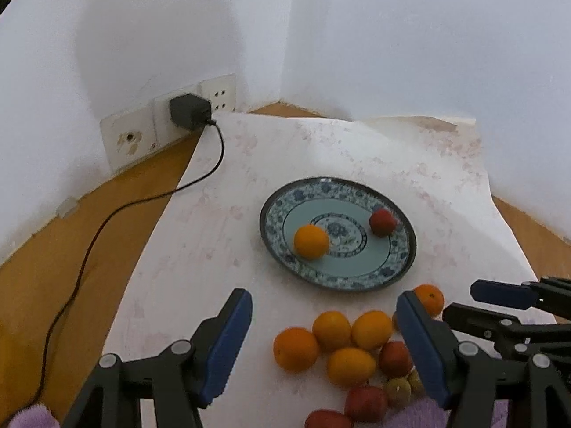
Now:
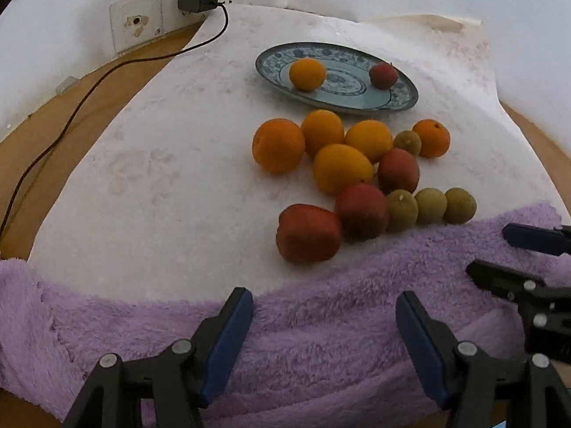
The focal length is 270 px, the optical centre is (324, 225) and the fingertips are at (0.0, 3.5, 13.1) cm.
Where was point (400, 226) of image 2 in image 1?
[396, 405]
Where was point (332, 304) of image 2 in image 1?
out of view
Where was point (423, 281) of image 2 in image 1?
out of view
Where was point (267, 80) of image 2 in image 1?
[273, 250]
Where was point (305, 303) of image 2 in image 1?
out of view
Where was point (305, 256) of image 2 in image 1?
out of view
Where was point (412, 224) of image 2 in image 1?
[406, 400]
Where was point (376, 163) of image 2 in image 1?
[379, 349]
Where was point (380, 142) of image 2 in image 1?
[381, 330]
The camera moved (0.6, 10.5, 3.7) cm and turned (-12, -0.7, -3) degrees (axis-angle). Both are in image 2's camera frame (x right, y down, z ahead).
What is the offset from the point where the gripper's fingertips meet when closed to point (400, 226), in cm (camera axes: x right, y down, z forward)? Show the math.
In image 1: (396, 405)
Lens distortion: too large to triangulate
Depth by eye ≈ 15.9 cm
Right of the camera = (x - centre x) × depth / focal length = (400 - 324) × 15.9 / 270 = 4.5 cm
Down from the camera = (y - centre y) × depth / focal length = (226 - 225) × 15.9 / 270 = 0.1 cm
Offset = (right, down, depth) - fingertips = (4.5, 0.1, 15.9) - (0.0, 3.5, 13.1) = (4.5, -3.4, 2.8) cm
Between the fingers? no
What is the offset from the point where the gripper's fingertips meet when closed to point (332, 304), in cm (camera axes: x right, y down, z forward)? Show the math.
In image 1: out of view, so can't triangulate
Depth by eye ≈ 12.1 cm
Right of the camera ≈ 0.4 cm
Down from the camera ≈ 3.7 cm
Offset = (right, down, depth) - fingertips = (0.4, 3.7, 12.1) - (0.0, 3.5, 13.1) = (0.4, 0.2, -1.0) cm
Between the fingers? yes
